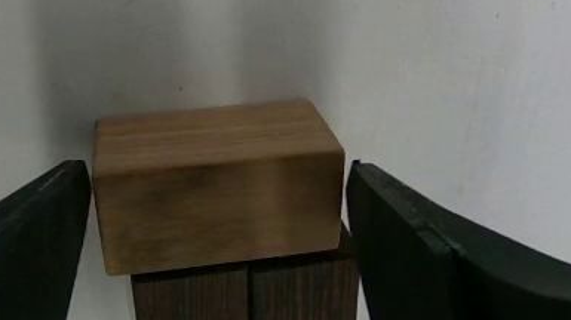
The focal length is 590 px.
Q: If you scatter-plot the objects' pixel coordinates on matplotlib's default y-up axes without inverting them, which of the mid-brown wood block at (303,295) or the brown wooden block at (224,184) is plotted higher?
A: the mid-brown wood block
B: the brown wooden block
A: A: the mid-brown wood block
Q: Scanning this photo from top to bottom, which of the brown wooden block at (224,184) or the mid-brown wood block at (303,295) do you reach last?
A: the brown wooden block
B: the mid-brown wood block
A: B: the mid-brown wood block
